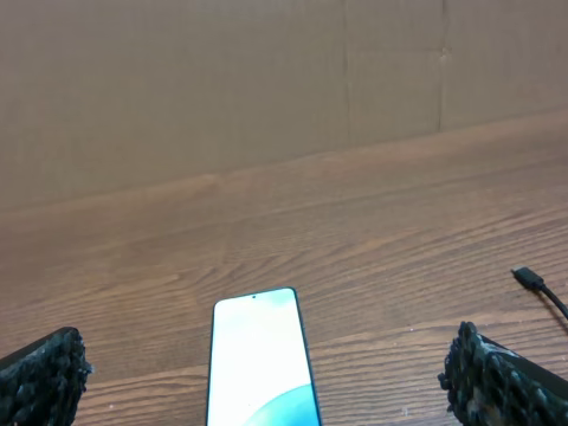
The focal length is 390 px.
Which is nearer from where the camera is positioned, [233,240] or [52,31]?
[233,240]

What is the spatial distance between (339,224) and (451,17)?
0.36 meters

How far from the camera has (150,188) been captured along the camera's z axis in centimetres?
60.6

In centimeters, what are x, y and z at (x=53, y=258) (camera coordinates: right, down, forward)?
(-28.7, 5.7, 46.9)

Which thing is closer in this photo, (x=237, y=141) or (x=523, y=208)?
(x=523, y=208)

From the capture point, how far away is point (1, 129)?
1.828 ft

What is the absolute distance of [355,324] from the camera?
312 mm

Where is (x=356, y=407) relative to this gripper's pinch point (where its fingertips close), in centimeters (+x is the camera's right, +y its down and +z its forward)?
(5.1, 9.4, 15.7)

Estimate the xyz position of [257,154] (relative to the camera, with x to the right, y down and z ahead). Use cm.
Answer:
(-4.3, -9.4, 61.9)

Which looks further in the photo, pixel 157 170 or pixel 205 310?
pixel 157 170

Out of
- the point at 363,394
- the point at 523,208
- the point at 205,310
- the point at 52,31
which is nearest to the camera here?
the point at 363,394

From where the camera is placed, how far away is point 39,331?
35.7cm

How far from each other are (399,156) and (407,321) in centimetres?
31.9

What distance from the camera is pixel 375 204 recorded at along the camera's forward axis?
46.6 cm

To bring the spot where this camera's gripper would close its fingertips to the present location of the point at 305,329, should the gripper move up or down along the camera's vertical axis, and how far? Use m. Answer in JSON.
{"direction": "down", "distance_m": 0.061}

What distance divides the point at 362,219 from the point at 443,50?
1.038 feet

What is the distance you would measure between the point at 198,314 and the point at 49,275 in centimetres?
21.8

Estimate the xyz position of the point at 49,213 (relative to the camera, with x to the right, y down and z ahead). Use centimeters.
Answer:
(-36.7, 0.1, 58.6)

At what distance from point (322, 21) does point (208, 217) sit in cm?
31.4

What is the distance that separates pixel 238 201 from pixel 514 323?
0.34 meters

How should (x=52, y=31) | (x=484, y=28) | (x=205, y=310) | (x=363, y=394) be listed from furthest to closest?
(x=484, y=28)
(x=52, y=31)
(x=205, y=310)
(x=363, y=394)

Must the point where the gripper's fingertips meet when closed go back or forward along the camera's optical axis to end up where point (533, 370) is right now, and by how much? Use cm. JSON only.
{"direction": "back", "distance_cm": 2.1}

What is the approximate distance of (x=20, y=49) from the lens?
0.51m

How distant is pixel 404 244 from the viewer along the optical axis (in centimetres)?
39.0

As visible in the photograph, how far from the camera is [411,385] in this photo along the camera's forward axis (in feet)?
0.85

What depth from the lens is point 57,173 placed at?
1.964 ft

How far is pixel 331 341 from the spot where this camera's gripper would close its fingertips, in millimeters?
219
